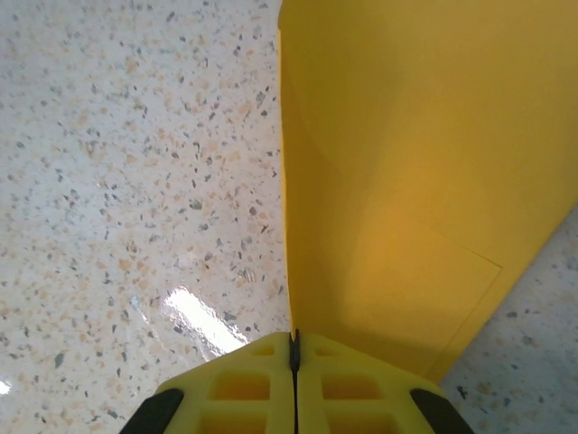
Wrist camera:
how far is the paper plane near column 406, row 173 from the spot at column 343, row 167 in real life
In cm, please. Return JSON.
Answer:
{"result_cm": 1.7}
Report the point-to-point distance between the spot at column 462, row 57 and the spot at column 514, row 300. In cm, please. Return JSON.
Answer:
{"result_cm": 6.5}
Which is closest to the camera between the spot at column 187, row 75 and the paper plane near column 406, row 173? Return JSON.
Answer:
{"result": "paper plane near column 406, row 173"}
In this picture, how far from the camera is the spot at column 523, row 133? In cm, please. Return JSON.
Answer:
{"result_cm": 8.7}
Estimate the distance between the camera and the spot at column 343, row 167. In cm, please. Return JSON.
Answer:
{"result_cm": 10.1}
Find the distance between the spot at column 411, row 212 and the spot at column 485, row 76. In cm, please. Return JSON.
Answer:
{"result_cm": 4.0}
How far apart are the spot at column 523, row 133 and the spot at column 187, row 75 in real space, point to point? In cm, please. Return JSON.
Answer:
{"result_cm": 10.8}
